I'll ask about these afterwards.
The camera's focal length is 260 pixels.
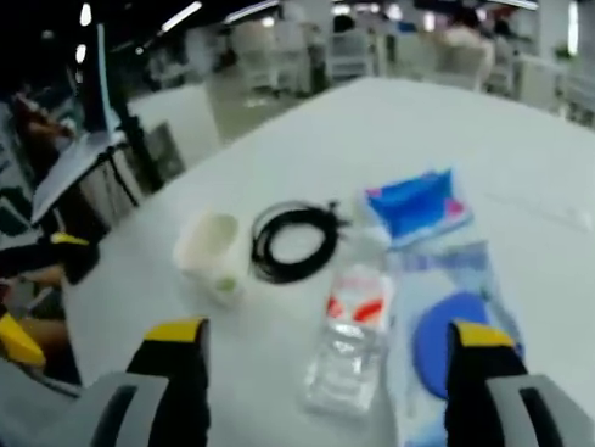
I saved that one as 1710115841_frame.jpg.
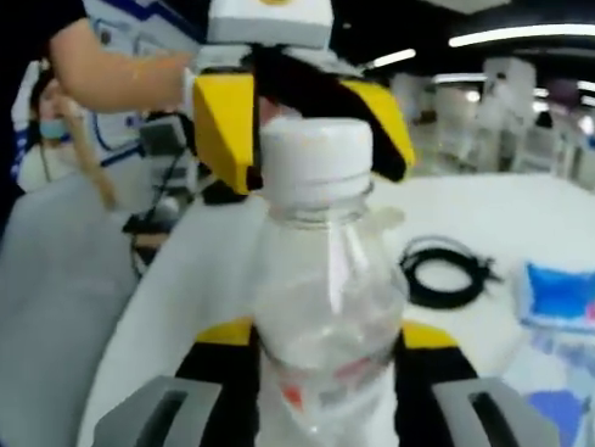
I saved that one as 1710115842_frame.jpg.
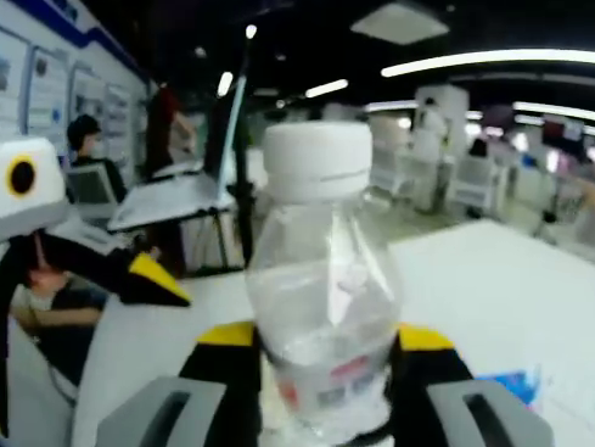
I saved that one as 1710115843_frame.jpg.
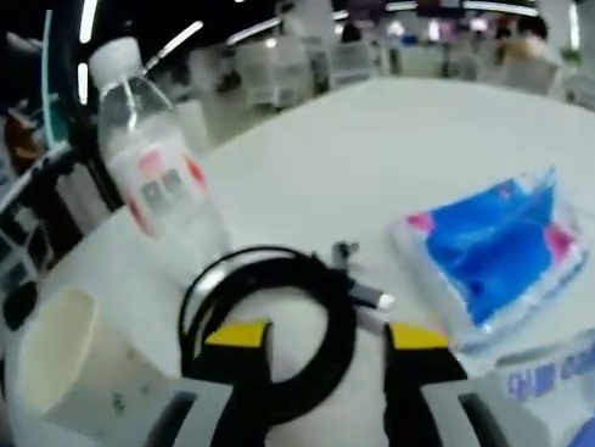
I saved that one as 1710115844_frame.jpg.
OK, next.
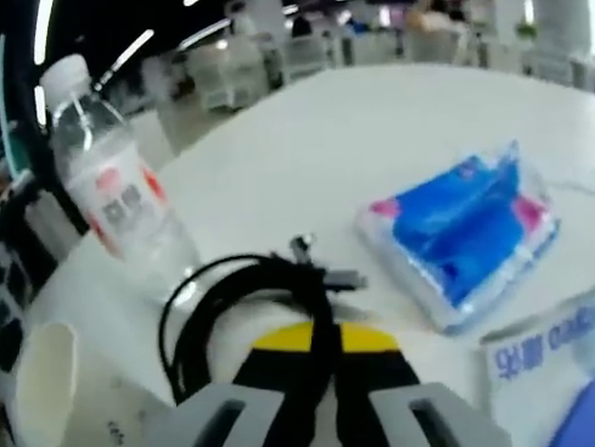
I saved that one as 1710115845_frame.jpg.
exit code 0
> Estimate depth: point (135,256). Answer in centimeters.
13.3 cm.
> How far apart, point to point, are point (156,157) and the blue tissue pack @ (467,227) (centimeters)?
185.5 cm.
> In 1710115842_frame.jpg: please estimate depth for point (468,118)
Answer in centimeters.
222.8 cm.
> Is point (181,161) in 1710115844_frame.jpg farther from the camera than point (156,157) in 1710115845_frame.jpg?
Nope.
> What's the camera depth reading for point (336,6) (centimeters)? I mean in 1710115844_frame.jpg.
333.9 cm.
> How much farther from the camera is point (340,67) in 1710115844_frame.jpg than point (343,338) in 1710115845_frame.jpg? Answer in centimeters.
219.5 cm.
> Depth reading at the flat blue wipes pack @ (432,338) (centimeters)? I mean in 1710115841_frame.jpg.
18.2 cm.
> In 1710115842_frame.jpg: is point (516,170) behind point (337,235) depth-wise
Yep.
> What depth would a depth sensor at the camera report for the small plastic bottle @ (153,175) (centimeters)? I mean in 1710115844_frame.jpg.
12.5 cm.
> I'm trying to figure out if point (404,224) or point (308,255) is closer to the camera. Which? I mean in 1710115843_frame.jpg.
Point (308,255).
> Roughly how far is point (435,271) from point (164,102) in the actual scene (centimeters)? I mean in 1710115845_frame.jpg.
528.1 cm.
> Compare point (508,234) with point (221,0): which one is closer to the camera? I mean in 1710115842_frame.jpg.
Point (221,0).
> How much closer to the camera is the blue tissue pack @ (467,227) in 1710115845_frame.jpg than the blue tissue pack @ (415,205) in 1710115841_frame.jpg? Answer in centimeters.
16.3 cm.
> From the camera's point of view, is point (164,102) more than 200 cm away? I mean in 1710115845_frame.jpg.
Yep.
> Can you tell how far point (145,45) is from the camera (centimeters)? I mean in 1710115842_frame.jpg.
196.4 cm.
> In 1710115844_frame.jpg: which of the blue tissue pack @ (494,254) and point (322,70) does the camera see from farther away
Point (322,70).
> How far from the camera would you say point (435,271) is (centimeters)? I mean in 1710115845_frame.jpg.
11.2 cm.
